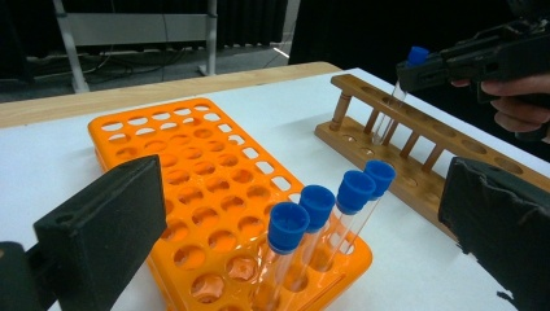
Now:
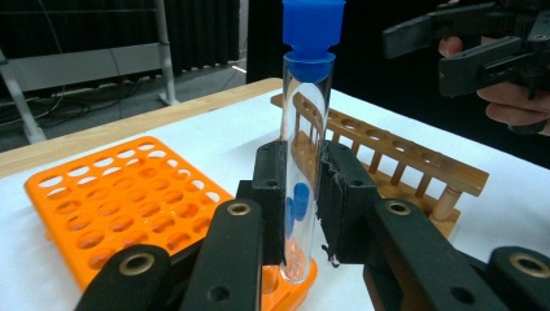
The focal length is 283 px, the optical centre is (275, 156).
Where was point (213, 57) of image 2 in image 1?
[256, 36]
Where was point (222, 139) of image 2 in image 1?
[271, 114]
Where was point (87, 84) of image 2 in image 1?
[133, 47]
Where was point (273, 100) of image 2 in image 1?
[333, 80]
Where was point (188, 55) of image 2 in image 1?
[232, 31]
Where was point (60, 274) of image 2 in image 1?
hidden
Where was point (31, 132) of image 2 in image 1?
[78, 86]
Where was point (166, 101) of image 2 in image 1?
[205, 74]
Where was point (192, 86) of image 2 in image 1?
[232, 62]
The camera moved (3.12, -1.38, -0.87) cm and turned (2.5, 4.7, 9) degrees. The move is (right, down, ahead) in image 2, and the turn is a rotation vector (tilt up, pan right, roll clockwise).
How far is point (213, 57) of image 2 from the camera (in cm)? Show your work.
Same point in image 1: (256, 36)
Lens distortion: small
With the camera's turn undone = (256, 36) rotated by (-2.5, -4.7, -9) degrees = (216, 55)
Disparity in x = 216 − 213 = 3 px, too small to triangulate
Depth ≈ 252.5 cm
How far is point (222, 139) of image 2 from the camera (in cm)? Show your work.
Same point in image 1: (271, 114)
Lens distortion: small
With the camera's turn undone = (271, 114) rotated by (-2.5, -4.7, -9) degrees = (242, 129)
Disparity in x = 242 − 222 = 20 px
Pixels from centre = 242 − 275 = -33 px
Depth = (focal length × move right − pixels from centre × move ahead) / disparity = (283 × 3.12 − (-33) × (-0.87)) / 20 = (882.96 − 28.71) / 20 = 854.25 / 20 = 42.7 cm
